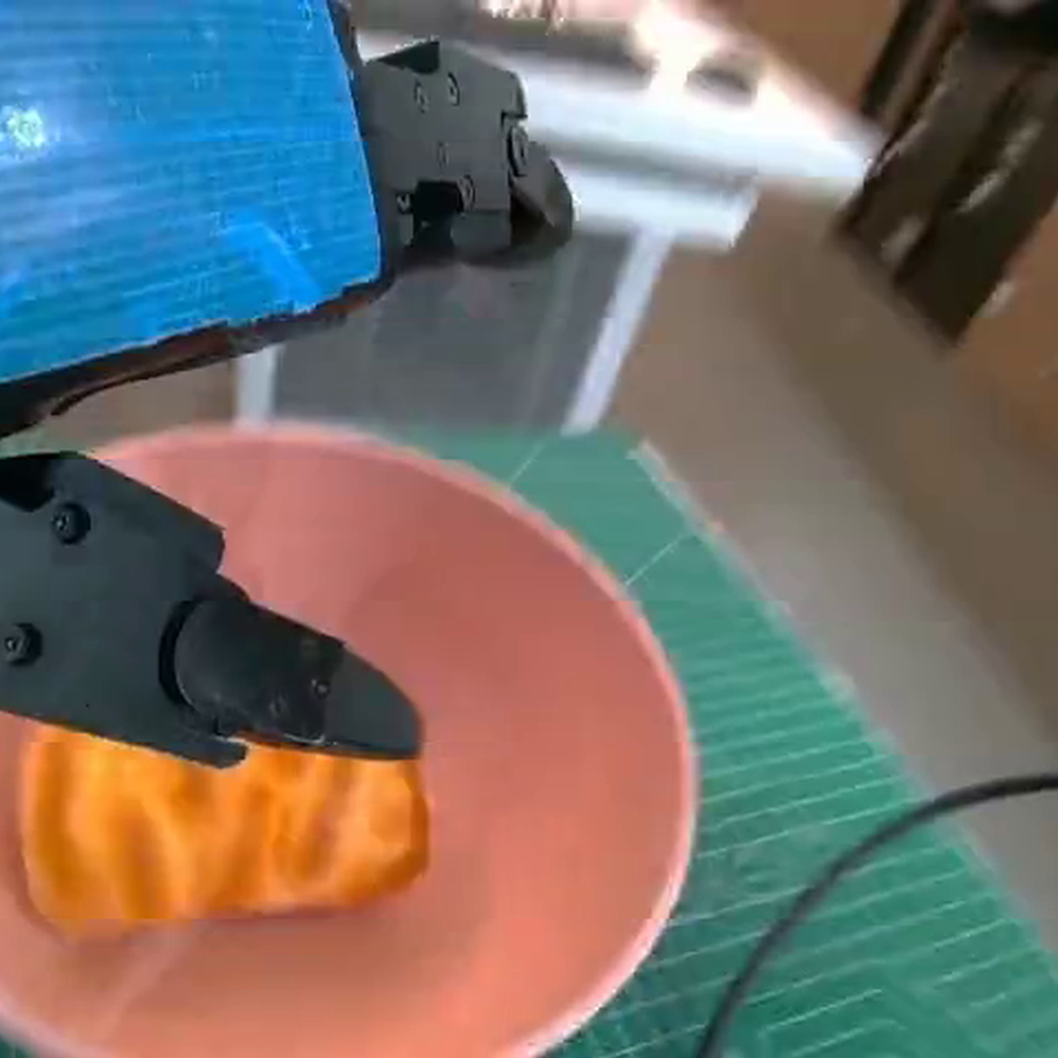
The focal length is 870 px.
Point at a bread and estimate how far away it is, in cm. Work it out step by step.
Pixel: (221, 831)
Edge pixels: (19, 829), (427, 862)
Size in the image = sqrt((427 - 19)**2 + (862 - 829)**2) = 409 px
Real size ~ 10.1 cm
Distance = focal length * real size / size in the image = 870 * 10.1 / 409 = 21.5 cm
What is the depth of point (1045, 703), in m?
1.56
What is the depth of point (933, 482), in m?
2.08
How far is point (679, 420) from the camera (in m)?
2.08
